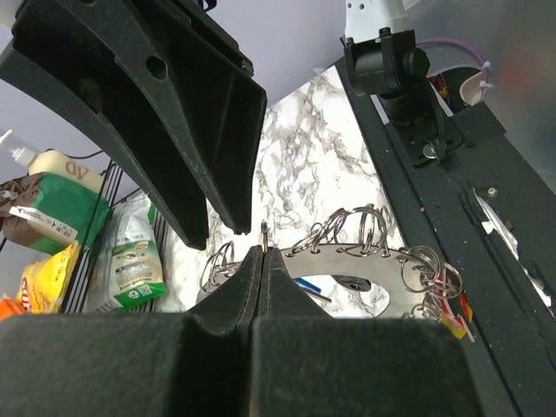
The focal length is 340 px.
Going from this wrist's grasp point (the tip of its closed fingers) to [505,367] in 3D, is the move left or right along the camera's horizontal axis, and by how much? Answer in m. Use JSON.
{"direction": "right", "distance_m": 0.213}

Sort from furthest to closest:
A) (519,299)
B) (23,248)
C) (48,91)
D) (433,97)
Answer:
1. (23,248)
2. (433,97)
3. (519,299)
4. (48,91)

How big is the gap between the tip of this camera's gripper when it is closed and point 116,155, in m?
0.09

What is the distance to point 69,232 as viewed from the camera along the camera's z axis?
0.57 metres

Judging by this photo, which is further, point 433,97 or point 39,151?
point 39,151

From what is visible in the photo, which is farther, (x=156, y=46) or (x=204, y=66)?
(x=204, y=66)

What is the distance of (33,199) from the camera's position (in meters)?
0.54

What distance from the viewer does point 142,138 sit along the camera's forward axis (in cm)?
17.2

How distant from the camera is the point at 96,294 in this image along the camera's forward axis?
614mm

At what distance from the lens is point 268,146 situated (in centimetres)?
69.4

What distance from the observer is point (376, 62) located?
1.336ft

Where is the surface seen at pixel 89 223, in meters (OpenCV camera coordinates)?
(-0.341, 0.020, 0.602)

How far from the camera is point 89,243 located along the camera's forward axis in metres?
0.59

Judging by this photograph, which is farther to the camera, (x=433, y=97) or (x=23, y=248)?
(x=23, y=248)

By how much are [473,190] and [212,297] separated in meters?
0.40

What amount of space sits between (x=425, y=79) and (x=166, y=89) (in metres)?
0.41

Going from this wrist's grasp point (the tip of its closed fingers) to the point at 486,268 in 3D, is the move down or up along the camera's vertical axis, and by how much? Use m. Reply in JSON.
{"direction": "down", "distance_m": 0.041}

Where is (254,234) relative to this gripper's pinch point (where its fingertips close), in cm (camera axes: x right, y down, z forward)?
(-3.8, 1.8, 44.1)

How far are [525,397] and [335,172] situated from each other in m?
0.36

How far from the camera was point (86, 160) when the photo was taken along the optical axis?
2.864 ft

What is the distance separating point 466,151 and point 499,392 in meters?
0.27

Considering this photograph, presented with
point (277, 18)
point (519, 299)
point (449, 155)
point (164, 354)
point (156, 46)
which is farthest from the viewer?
point (277, 18)

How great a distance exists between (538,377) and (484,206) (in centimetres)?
17.6

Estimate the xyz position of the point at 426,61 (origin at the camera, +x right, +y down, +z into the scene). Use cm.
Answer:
(18.0, -18.6, 41.4)

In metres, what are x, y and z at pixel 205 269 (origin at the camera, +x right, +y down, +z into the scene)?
(-0.134, 0.102, 0.610)

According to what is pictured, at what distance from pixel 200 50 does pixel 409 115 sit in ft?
1.30

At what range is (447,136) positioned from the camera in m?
0.45
